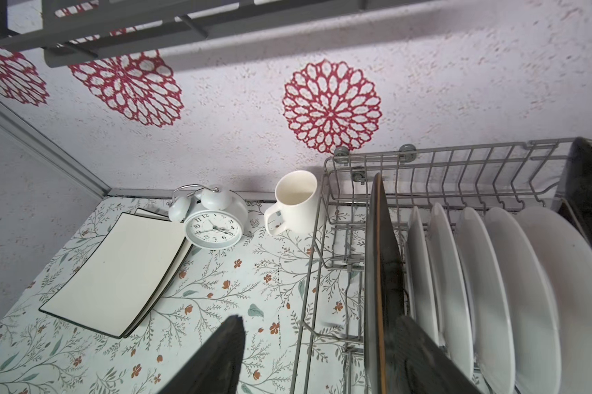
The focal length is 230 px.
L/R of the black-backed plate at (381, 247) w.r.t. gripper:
Right
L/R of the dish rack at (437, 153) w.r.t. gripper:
Right
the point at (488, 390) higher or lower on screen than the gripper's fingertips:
Lower
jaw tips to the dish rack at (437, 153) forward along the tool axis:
13.7 inches
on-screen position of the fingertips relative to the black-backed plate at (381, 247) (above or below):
Below
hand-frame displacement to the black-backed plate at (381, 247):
Right 2.0 inches; down 1.3 inches; forward 3.8 inches
